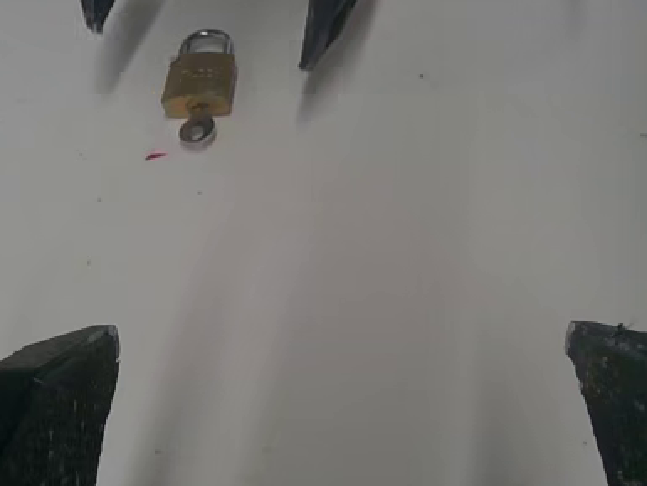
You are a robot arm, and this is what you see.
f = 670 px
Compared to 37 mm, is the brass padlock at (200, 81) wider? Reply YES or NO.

NO.

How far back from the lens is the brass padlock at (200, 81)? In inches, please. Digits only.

8.6

